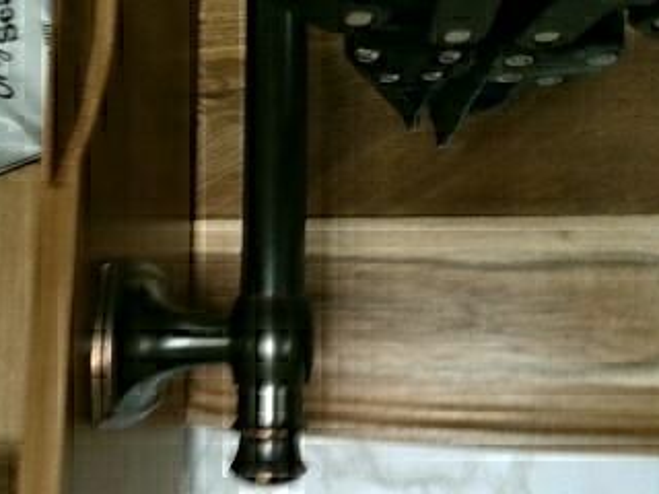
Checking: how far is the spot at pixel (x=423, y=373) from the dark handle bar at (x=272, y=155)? Approx. 0.112 meters
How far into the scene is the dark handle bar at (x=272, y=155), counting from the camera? Approx. 0.208 meters
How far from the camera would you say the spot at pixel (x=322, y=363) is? Approx. 0.267 meters
